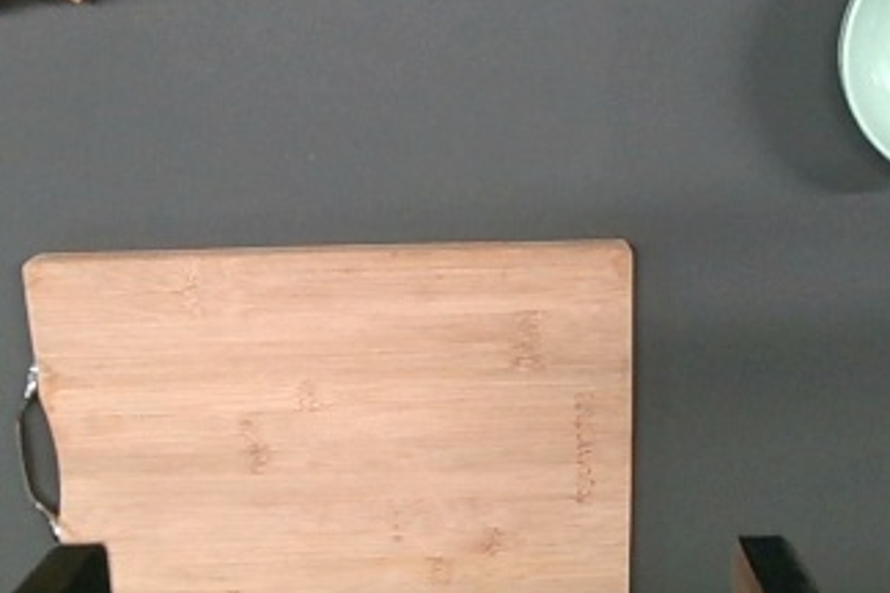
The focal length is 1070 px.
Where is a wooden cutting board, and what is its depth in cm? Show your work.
Location: (341, 440)
Edges: (57, 449), (631, 436)
Apparent span = √((631 − 57)² + (449 − 436)²) = 574 px
True span ≈ 32.5 cm
Depth = focal length × true span / apparent span = 1070 × 32.5 / 574 = 60.6 cm
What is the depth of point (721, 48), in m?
0.564
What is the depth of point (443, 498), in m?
0.610
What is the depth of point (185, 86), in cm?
56.5
